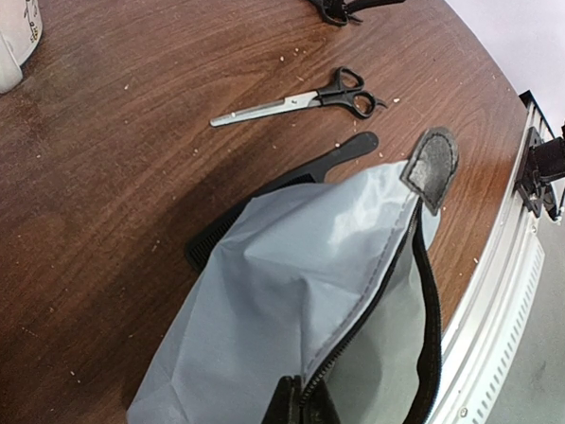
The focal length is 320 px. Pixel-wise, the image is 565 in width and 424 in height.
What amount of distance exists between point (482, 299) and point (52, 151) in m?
0.391

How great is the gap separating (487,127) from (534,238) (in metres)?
0.172

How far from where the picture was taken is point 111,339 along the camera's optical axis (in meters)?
0.154

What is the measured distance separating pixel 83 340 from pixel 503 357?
38.8cm

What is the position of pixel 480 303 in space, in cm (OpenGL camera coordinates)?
(20.2, -9.2, -27.3)

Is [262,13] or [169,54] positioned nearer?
[169,54]

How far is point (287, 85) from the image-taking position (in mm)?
246

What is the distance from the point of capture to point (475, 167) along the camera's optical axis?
32.7 centimetres

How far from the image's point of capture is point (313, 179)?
9.00 inches

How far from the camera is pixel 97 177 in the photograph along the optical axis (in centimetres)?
17.4

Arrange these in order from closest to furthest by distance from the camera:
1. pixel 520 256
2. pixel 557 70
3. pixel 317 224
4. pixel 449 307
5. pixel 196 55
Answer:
pixel 317 224
pixel 196 55
pixel 449 307
pixel 520 256
pixel 557 70

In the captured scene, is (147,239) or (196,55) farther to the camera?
(196,55)

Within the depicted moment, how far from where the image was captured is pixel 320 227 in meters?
0.111

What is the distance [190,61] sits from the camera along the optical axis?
21.9 centimetres

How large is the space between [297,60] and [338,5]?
3.54 inches

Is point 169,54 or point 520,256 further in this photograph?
point 520,256

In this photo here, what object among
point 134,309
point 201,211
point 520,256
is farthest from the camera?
point 520,256

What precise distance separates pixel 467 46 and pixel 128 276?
0.568 meters

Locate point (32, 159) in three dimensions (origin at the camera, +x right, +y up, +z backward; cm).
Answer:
(-15.9, 3.5, -15.9)

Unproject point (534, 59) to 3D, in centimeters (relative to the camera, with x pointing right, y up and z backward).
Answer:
(49.2, 31.2, -44.4)

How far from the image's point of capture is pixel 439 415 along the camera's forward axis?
0.220 metres

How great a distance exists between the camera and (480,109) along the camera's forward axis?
1.228ft

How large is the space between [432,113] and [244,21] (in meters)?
0.220
